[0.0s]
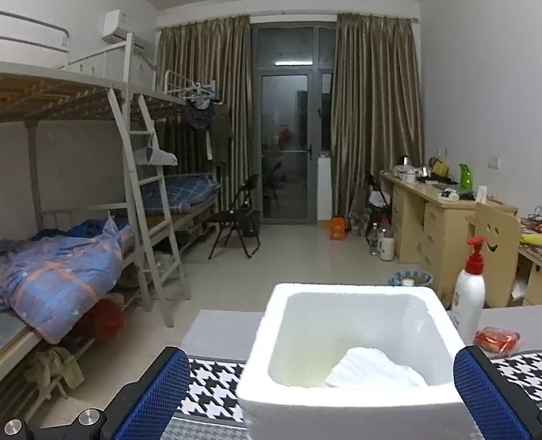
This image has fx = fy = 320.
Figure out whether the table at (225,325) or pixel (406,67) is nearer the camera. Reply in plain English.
The table at (225,325) sits closer.

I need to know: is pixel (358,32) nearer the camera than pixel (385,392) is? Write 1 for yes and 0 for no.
0

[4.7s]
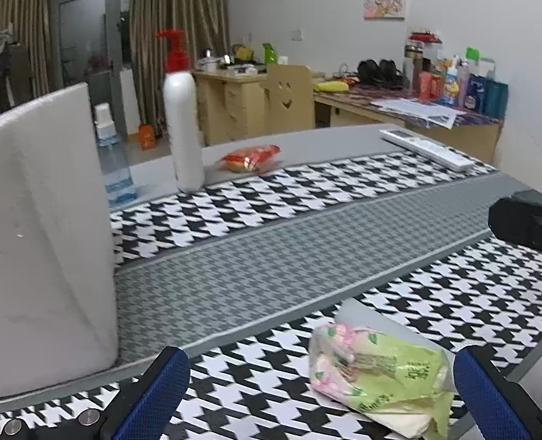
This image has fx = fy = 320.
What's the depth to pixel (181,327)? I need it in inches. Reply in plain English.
It's roughly 8.2 inches from the lens.

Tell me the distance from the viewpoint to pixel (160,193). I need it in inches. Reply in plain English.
Pixel (160,193) sits about 15.6 inches away.

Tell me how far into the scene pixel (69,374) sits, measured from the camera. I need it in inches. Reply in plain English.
Depth: 6.4 inches.

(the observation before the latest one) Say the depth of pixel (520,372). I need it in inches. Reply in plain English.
Pixel (520,372) sits about 13.3 inches away.

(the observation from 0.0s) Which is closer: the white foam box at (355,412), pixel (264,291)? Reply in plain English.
Going with the white foam box at (355,412).

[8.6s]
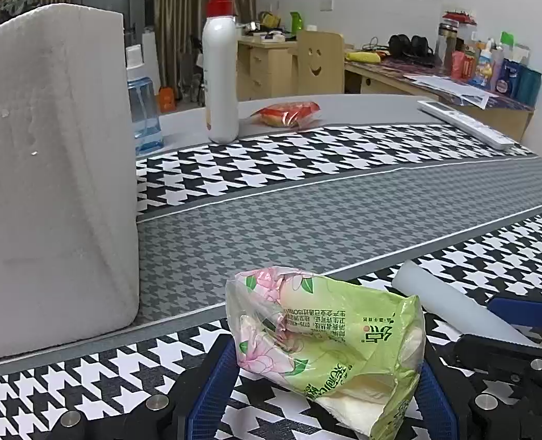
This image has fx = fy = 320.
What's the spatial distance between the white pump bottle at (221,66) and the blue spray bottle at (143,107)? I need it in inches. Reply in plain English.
The distance is about 4.0 inches.

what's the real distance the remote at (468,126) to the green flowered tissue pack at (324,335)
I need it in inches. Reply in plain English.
The distance is about 18.4 inches.

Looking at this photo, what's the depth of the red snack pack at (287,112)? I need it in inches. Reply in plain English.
The depth is 15.4 inches.

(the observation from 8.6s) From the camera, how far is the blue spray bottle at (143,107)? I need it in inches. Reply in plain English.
Its depth is about 13.2 inches.

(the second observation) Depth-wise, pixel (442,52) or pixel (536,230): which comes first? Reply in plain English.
Pixel (536,230) is the nearer one.

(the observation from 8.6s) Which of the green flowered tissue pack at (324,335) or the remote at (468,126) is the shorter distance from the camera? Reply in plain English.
I'd say the green flowered tissue pack.

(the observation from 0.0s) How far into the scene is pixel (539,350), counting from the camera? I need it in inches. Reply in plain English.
That's 14.6 inches.

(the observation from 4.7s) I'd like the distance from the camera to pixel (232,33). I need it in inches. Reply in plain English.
The camera is 126.3 inches from pixel (232,33).

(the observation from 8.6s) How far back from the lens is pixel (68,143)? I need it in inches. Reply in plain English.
Approximately 4.0 inches.

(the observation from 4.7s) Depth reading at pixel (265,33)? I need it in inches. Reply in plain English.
Pixel (265,33) sits about 99.6 inches away.

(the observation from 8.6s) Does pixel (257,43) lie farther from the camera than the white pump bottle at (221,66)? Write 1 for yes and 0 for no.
1

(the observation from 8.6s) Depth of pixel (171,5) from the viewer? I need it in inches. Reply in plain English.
Around 111.3 inches.

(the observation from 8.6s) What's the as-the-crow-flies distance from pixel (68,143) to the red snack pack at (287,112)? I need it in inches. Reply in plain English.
Roughly 12.7 inches in a straight line.

